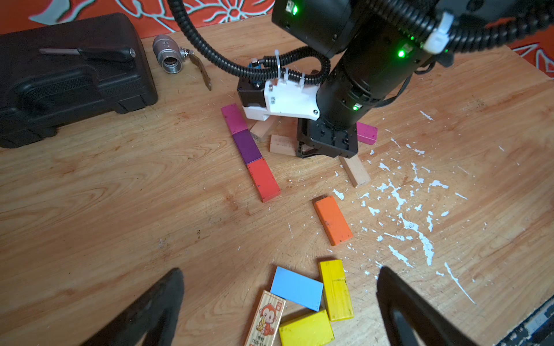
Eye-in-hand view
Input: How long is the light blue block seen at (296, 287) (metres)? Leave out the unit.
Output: 0.061
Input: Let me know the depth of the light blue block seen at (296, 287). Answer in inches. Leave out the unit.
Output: 9.2
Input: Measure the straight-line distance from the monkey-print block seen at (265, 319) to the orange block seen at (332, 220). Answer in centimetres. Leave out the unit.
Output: 13.9
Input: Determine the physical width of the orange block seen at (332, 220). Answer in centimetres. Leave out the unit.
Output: 3.3
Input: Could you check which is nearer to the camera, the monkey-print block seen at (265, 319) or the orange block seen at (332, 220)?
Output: monkey-print block
